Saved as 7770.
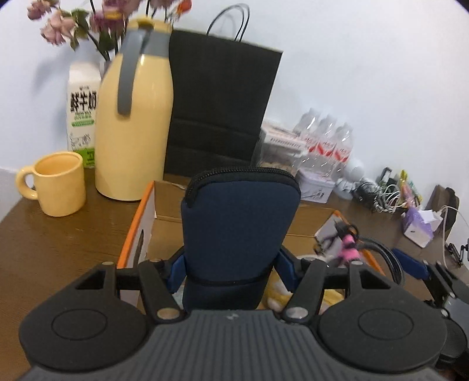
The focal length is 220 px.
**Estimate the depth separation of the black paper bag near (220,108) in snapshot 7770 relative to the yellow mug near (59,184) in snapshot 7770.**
187 mm

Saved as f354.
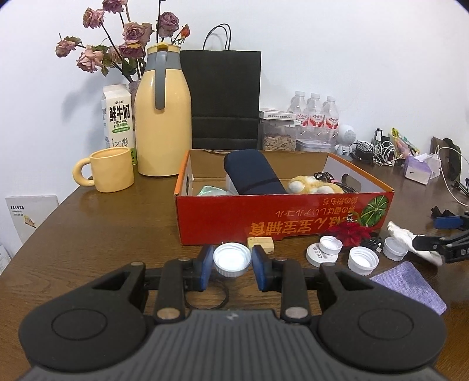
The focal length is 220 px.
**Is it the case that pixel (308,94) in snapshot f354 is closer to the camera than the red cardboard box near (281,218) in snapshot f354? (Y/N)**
N

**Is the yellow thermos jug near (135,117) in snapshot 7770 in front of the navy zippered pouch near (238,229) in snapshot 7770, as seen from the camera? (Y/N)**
N

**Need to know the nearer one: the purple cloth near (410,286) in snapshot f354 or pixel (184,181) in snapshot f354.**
the purple cloth near (410,286) in snapshot f354

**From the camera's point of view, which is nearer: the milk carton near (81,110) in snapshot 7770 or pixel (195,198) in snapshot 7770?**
pixel (195,198) in snapshot 7770

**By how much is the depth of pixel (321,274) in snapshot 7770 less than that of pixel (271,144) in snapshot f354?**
535 mm

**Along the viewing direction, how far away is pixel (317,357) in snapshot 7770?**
40 mm

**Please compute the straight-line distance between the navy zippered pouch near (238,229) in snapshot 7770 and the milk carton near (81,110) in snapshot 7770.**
424 mm

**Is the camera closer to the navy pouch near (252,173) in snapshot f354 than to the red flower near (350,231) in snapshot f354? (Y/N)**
N

